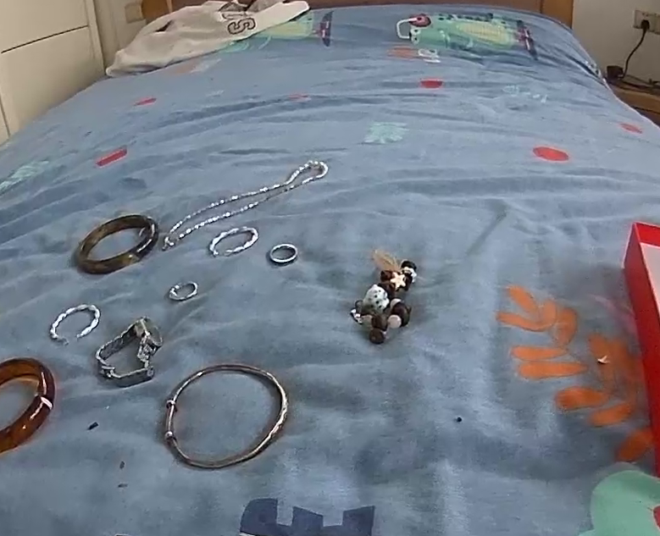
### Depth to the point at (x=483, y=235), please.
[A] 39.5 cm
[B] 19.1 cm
[A]

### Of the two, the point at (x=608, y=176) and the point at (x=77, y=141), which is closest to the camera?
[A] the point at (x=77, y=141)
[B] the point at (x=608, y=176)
[B]

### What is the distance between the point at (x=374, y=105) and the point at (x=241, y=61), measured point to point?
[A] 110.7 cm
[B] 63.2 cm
[B]

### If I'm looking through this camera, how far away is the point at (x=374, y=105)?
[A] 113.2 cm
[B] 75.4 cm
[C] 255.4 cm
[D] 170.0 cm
[B]

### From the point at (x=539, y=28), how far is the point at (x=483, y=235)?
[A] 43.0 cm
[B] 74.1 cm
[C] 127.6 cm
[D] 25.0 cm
[C]

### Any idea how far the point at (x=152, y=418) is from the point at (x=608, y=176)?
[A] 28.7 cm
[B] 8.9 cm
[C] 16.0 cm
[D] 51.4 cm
[D]

